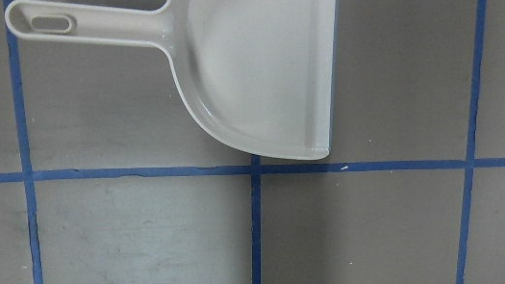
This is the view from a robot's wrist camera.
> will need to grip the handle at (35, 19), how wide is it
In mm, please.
29
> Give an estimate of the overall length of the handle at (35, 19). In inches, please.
5.2
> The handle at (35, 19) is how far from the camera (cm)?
35.9
